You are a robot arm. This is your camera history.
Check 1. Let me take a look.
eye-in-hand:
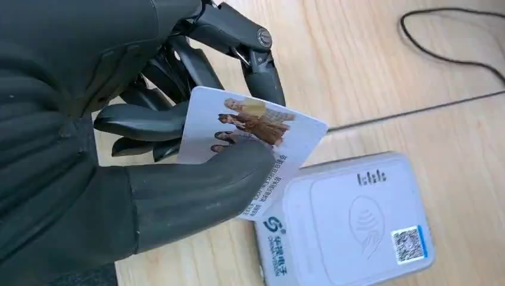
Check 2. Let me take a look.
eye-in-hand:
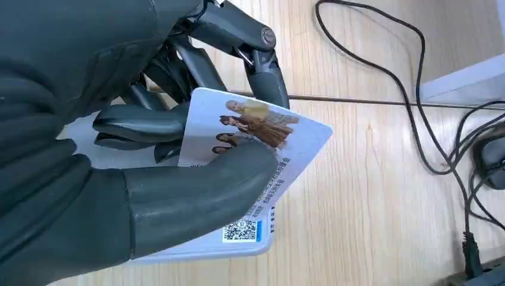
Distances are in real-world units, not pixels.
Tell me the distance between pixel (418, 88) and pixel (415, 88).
0.4 cm
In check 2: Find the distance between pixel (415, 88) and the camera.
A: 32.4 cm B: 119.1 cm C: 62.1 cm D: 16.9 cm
A
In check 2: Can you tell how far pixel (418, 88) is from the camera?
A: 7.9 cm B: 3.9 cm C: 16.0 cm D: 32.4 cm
D
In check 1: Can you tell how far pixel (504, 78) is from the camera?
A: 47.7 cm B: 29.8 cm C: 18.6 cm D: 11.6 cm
B
